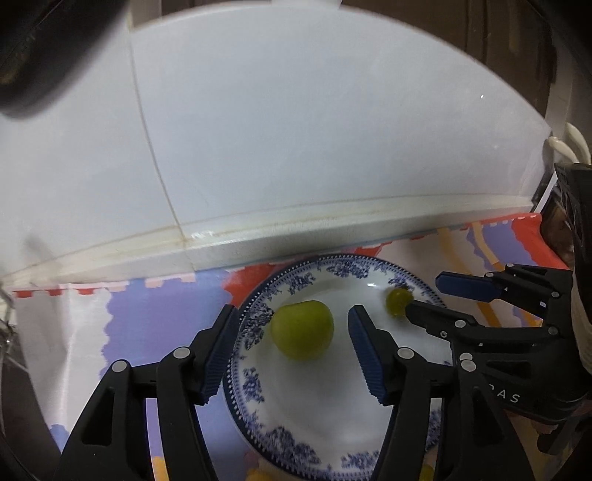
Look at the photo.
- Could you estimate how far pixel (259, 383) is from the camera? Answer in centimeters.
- 15.6 cm
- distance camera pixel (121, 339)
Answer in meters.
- 0.175 m
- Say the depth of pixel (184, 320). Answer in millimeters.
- 195 mm
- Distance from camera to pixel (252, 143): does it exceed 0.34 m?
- no
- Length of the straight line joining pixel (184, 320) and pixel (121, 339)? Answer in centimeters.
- 8.2 cm
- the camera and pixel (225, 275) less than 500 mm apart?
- yes
